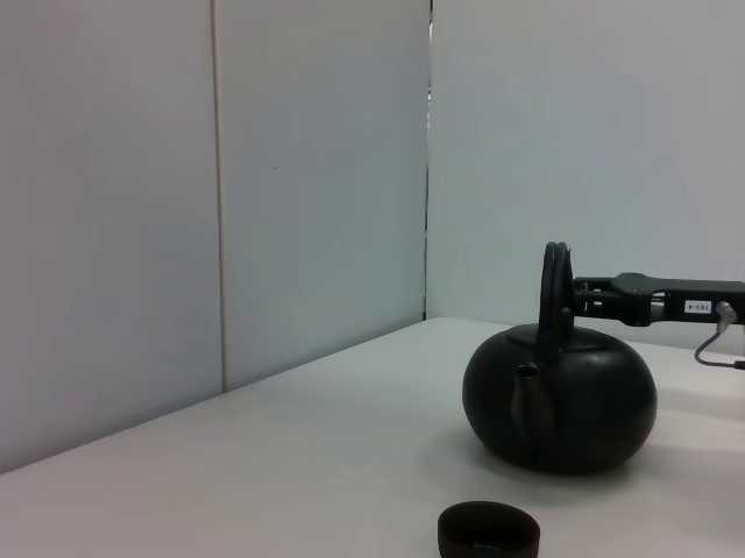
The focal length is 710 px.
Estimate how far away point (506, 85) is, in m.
0.905
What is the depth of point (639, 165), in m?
0.841
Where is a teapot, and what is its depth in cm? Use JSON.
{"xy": [559, 399], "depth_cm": 46.1}
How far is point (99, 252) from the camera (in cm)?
54.3
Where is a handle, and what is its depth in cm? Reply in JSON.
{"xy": [555, 285], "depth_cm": 47.7}
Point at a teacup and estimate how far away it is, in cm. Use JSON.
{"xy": [489, 536], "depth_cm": 37.9}
